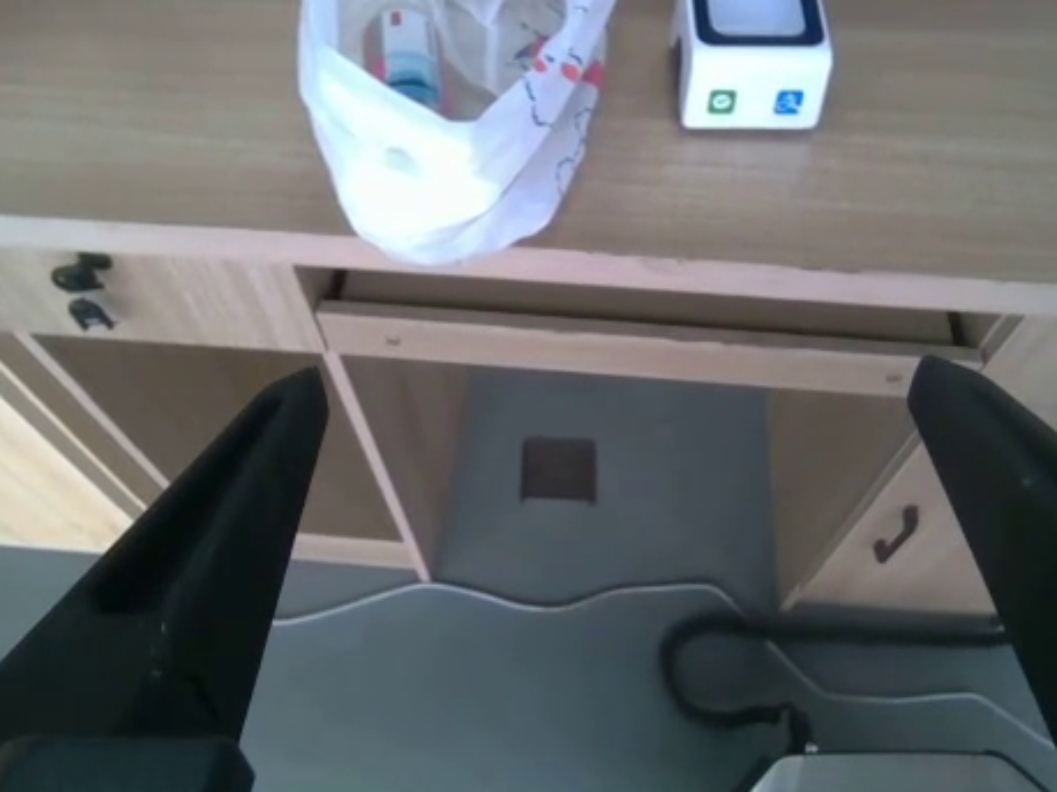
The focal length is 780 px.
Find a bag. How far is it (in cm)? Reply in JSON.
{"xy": [448, 185], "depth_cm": 41.1}
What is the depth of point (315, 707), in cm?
103.0
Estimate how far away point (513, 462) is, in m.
1.224
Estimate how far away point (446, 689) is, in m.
1.041
